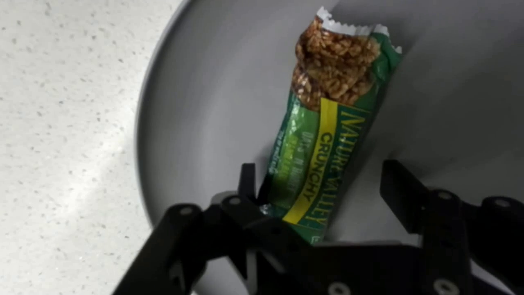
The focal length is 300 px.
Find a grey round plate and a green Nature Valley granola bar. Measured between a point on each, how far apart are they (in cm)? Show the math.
Grey round plate: pixel (448, 125), depth ~ 16.1 cm
Green Nature Valley granola bar: pixel (348, 56), depth ~ 13.2 cm
Gap in the image plane ~ 6.8 cm
Depth gap = 16.1 - 13.2 = 2.9 cm
Total distance = sqrt(gap in the image plane**2 + depth gap**2) = sqrt(6.8**2 + 2.9**2) = 7.4 cm
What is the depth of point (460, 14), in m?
0.145
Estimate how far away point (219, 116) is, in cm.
17.0
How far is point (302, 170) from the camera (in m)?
0.145
